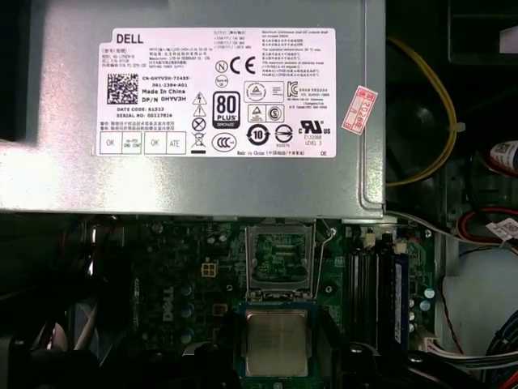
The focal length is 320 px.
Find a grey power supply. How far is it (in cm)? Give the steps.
Position in the image: (175, 107)
Endpoints: (27, 107), (384, 110)
Apparent span = √((384 - 27)² + (110 - 107)²) = 357 px
Physical span ≈ 11.7 cm
Depth = focal length × physical span / apparent span = 320 × 11.7 / 357 = 10.5 cm
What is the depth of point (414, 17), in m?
0.138
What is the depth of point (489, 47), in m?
0.110
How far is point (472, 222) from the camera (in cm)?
21.6
